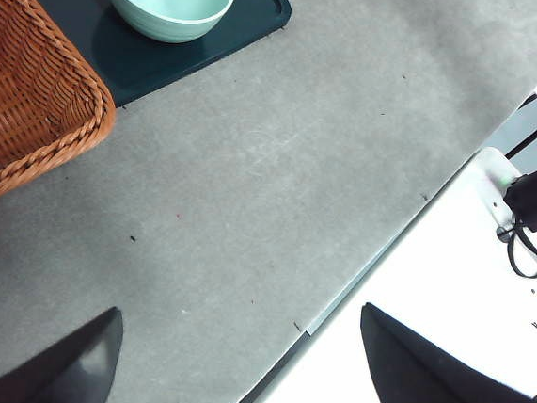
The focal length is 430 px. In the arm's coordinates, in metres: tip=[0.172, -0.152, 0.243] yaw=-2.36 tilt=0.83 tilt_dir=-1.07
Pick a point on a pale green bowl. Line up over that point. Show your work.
Pale green bowl: at (199, 8)
Spot straight below the gripper: (156, 376)
Error right in the image ≈ 0.011 m
Error up in the image ≈ 0.342 m
Image right, in the arm's axes = (cos(yaw), sin(yaw)) = (cos(-2.36), sin(-2.36)) = (-0.710, -0.704)
Image up, in the arm's axes = (-sin(yaw), cos(yaw)) = (0.704, -0.710)
Move = error right × image right + error up × image up = 0.011 × (-0.710, -0.704) + 0.342 × (0.704, -0.710) = (0.233, -0.251) m
Target = tip + move = (0.172, -0.152) + (0.233, -0.251) = (0.405, -0.403) m
Length of the move = √(0.233² + (-0.251)²) = 0.342 m
Lined up already (within 0.02 m)? 0.342 ≥ 0.02, so no
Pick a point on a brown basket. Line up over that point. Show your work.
Brown basket: at (42, 107)
Spot straight below the gripper: (156, 376)
Error right in the image ≈ -0.110 m
Error up in the image ≈ 0.198 m
Image right, in the arm's axes = (cos(yaw), sin(yaw)) = (cos(-2.36), sin(-2.36)) = (-0.710, -0.704)
Image up, in the arm's axes = (-sin(yaw), cos(yaw)) = (0.704, -0.710)
Move = error right × image right + error up × image up = -0.110 × (-0.710, -0.704) + 0.198 × (0.704, -0.710) = (0.217, -0.063) m
Target = tip + move = (0.172, -0.152) + (0.217, -0.063) = (0.389, -0.215) m
Length of the move = √(0.217² + (-0.063)²) = 0.226 m
Lined up already (within 0.02 m)? 0.226 ≥ 0.02, so no
